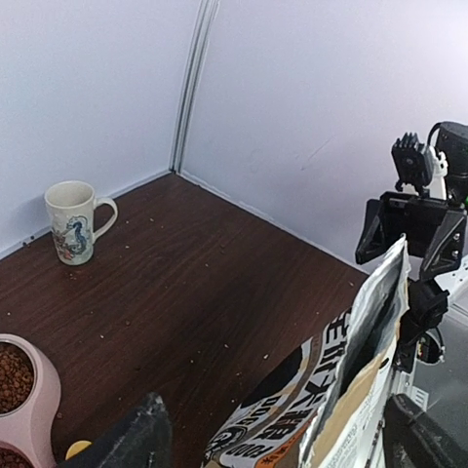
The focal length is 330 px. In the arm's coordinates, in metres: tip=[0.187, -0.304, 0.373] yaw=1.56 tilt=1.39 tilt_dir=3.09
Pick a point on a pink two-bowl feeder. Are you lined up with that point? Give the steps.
Pink two-bowl feeder: pixel (21, 431)
Spot straight below the gripper: below the image
Offset right in the image ≈ -0.230 m
Offset up in the image ≈ 0.042 m
Image right, in the arm's axes = (cos(yaw), sin(yaw)) = (cos(1.56), sin(1.56)) = (0.011, 1.000)
Image up, in the arm's axes = (-sin(yaw), cos(yaw)) = (-1.000, 0.011)
Move = offset right × image right + offset up × image up = -0.230 × (0.011, 1.000) + 0.042 × (-1.000, 0.011) = (-0.045, -0.230) m
Goal = tip + move = (0.187, -0.304) + (-0.045, -0.230) = (0.142, -0.534) m
Distance to move = √((-0.045)² + (-0.230)²) = 0.234 m
Lined up (within 0.02 m)? 0.234 ≥ 0.02, so no
